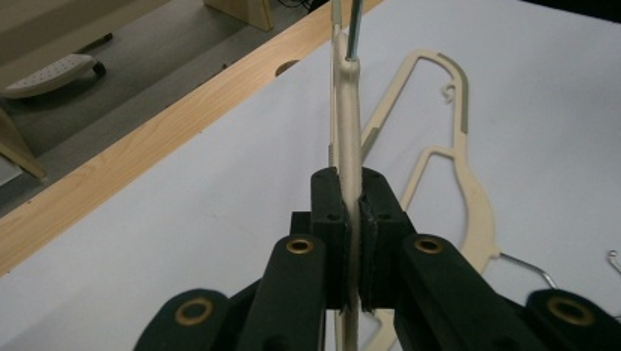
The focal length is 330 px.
- Pixel [2, 125] — depth in millimeters? Roughly is fine.
- I'd estimate 1261 mm.
- Which of these is closer to the viewer: pixel [416, 155] or pixel [599, 303]?
- That's pixel [599, 303].
- Which sits in front relative to the camera, pixel [483, 159] or pixel [387, 95]?
- Should be pixel [483, 159].
- What distance is there between pixel [389, 155] and pixel [387, 95] in millimeters? Roughly is fine.
- It's about 74 mm.
- For this image, determine the depth of pixel [389, 155]. [millimeters] Roughly is fine.
- That's 288 mm.
